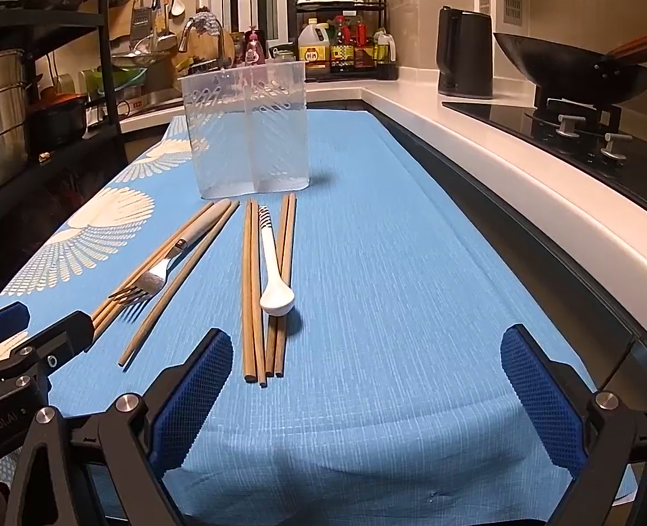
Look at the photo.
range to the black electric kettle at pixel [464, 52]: 67.2 centimetres
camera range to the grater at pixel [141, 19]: 111.4 centimetres
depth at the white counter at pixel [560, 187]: 23.7 centimetres
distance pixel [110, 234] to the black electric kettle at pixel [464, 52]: 84.1 centimetres
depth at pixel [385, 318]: 21.3 centimetres
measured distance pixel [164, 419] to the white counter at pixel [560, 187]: 31.3 centimetres
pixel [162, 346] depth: 20.1 centimetres
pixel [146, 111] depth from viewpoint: 126.0 centimetres
